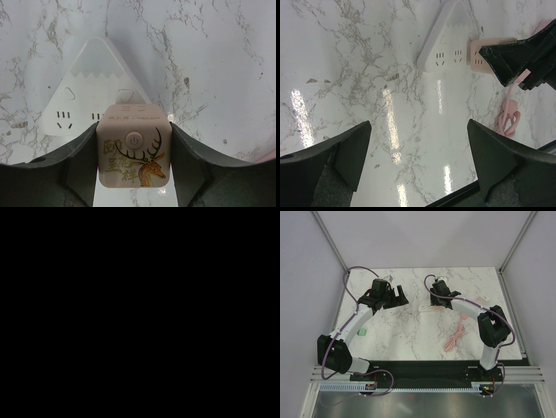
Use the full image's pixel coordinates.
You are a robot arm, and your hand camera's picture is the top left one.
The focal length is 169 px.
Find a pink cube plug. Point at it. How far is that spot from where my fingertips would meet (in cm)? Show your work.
Where the fingertips would meet: at (134, 127), depth ≈ 14.9 cm
Pink cube plug: at (133, 150), depth ≈ 12.1 cm
Ahead = object depth − fingertip depth = 12.1 − 14.9 = -2.8 cm
Right of the fingertips ≈ 0.0 cm
Down from the fingertips ≈ 1.3 cm
Distance = √(ahead² + right² + down²) = √((-2.8)² + 0.0² + 1.3²) = 3.1 cm
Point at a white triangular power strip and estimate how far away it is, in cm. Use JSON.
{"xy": [86, 86], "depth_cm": 18.4}
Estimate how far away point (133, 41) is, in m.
0.216
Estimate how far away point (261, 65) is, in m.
0.211
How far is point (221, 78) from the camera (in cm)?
21.5
